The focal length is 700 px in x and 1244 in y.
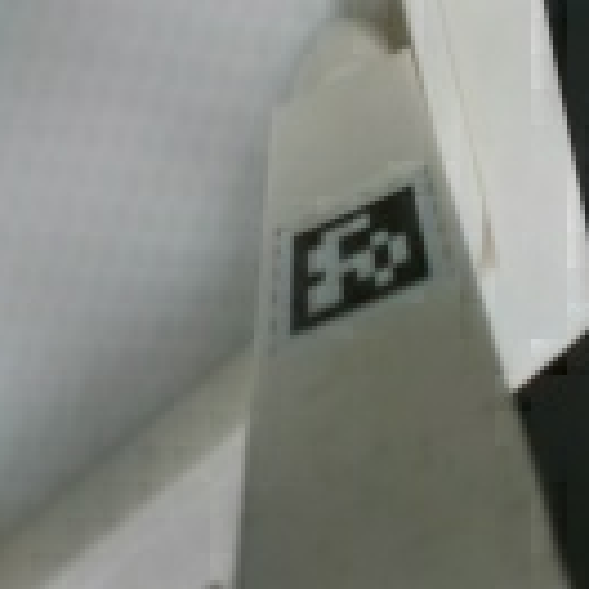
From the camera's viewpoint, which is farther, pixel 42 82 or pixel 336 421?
pixel 42 82

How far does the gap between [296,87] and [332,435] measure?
3.99 inches

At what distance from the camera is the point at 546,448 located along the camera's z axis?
208 millimetres

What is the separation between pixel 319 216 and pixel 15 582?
12.0 cm

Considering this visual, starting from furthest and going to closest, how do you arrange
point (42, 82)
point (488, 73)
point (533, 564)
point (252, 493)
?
point (42, 82)
point (488, 73)
point (252, 493)
point (533, 564)

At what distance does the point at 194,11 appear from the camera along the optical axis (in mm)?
177

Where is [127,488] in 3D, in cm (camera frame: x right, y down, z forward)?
(-4.4, 2.9, 19.0)

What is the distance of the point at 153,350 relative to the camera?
19.9cm

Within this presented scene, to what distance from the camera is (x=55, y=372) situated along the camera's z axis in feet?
0.659

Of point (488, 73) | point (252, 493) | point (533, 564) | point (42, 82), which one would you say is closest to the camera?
point (533, 564)

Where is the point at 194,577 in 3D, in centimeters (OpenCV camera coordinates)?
(-2.6, 4.1, 18.5)

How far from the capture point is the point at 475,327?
85 millimetres

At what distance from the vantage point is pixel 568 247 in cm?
16.3

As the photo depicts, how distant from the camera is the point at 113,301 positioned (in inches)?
7.70

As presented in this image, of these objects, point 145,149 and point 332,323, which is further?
point 145,149

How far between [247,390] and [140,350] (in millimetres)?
34

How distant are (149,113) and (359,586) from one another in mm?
131

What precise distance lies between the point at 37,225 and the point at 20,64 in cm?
2.4

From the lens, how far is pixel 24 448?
20.6 centimetres

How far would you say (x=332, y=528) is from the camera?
73 mm

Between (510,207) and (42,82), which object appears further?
(42,82)

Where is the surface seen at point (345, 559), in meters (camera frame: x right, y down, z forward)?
(0.005, 0.015, 0.070)
